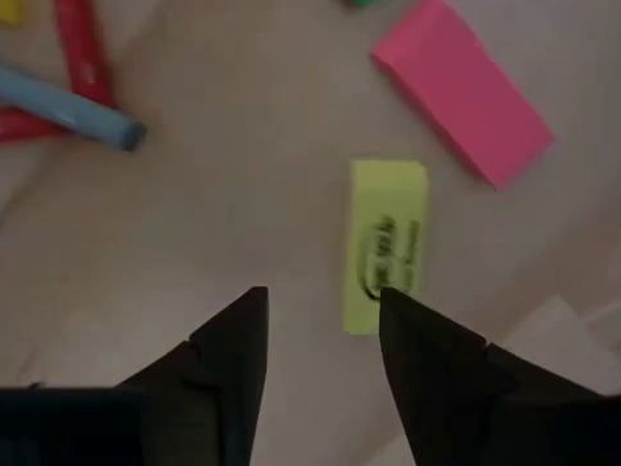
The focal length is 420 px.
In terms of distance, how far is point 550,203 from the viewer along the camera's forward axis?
125mm

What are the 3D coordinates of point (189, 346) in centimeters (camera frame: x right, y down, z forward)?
(-2.1, 1.9, 7.1)

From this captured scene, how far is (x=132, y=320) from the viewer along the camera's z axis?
0.396ft

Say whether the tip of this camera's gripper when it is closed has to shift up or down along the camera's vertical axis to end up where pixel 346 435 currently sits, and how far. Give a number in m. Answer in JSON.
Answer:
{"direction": "down", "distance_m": 0.048}

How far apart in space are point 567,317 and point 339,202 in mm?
85

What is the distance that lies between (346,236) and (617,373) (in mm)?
108

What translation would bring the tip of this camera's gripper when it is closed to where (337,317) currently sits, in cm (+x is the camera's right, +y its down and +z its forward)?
(0.3, 0.6, 1.8)

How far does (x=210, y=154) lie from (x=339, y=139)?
35 millimetres

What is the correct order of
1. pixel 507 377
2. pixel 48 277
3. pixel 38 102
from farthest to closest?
pixel 48 277
pixel 38 102
pixel 507 377

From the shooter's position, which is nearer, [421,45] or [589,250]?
[421,45]

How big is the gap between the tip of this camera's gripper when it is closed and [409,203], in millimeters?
37

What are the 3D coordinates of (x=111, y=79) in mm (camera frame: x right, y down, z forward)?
(-50, -38, 102)

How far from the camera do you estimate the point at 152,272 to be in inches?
4.62

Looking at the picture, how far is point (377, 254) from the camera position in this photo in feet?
0.393

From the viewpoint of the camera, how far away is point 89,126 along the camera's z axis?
92mm

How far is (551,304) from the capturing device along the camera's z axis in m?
0.135

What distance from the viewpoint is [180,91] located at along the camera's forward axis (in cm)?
10.5

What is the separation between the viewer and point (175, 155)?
0.109 metres

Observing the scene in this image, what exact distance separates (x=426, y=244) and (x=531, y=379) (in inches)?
2.55

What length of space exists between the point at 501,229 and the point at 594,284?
1.50 inches

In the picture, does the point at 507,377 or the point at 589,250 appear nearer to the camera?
the point at 507,377

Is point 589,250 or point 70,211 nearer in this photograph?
point 70,211

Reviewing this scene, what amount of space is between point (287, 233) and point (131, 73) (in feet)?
0.189

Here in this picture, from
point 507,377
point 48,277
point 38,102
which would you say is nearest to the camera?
point 507,377

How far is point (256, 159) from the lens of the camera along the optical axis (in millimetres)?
112

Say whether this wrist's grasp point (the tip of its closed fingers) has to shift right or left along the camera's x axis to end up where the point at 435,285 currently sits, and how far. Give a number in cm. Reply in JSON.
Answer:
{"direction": "right", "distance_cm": 3.3}

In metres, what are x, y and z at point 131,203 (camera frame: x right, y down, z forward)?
(-0.049, -0.008, 0.111)
